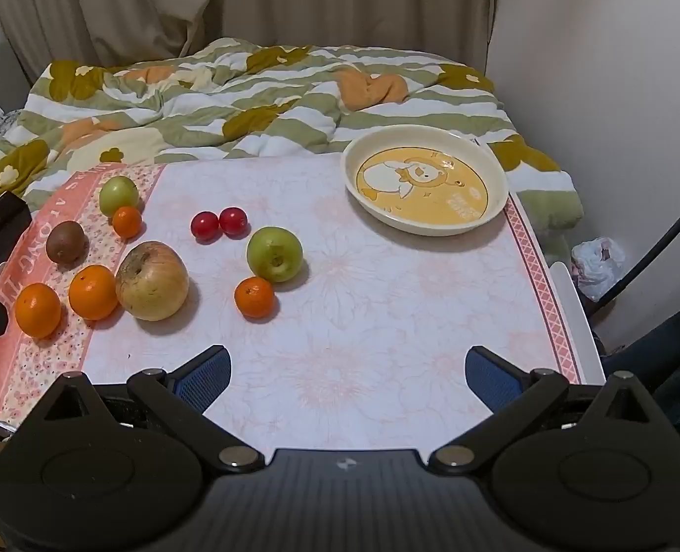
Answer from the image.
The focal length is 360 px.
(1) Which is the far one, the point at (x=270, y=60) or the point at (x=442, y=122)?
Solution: point at (x=270, y=60)
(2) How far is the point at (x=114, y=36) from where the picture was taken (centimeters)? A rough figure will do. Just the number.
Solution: 104
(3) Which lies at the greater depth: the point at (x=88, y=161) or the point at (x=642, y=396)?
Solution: point at (x=88, y=161)
